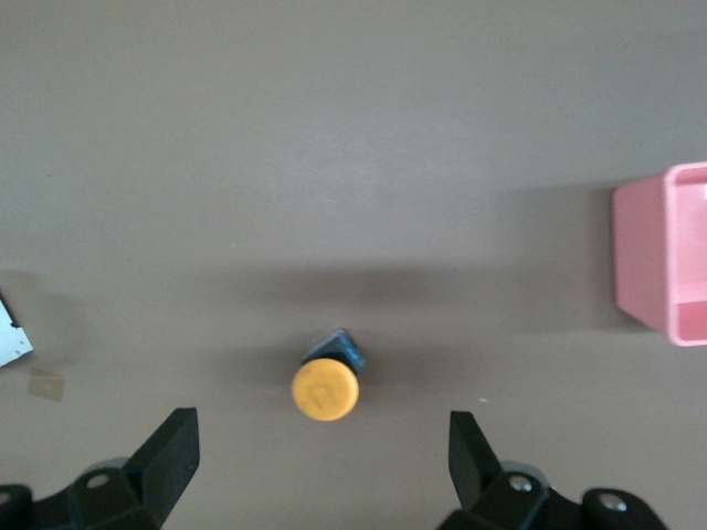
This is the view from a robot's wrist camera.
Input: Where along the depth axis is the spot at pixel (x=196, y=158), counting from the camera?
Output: It's roughly 0.324 meters from the lens.
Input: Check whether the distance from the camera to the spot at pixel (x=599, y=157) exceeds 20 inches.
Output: Nope
